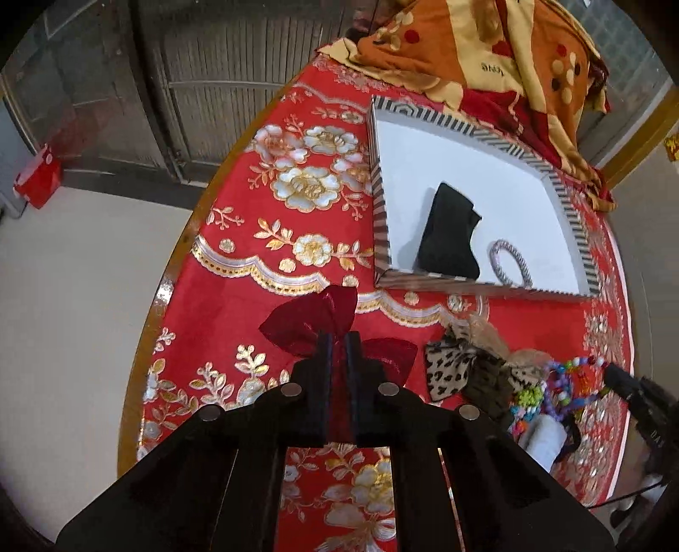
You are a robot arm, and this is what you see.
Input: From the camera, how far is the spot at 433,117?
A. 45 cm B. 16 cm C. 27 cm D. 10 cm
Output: C.
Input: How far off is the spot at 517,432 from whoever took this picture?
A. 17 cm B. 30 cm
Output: A.
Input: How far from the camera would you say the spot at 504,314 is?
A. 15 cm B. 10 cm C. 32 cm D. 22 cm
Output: D.
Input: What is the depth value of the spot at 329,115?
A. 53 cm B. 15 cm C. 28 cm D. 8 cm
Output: C.
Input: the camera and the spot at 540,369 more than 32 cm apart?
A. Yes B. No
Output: B.
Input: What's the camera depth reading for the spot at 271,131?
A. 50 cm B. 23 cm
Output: B.
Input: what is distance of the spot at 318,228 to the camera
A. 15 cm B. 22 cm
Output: B.
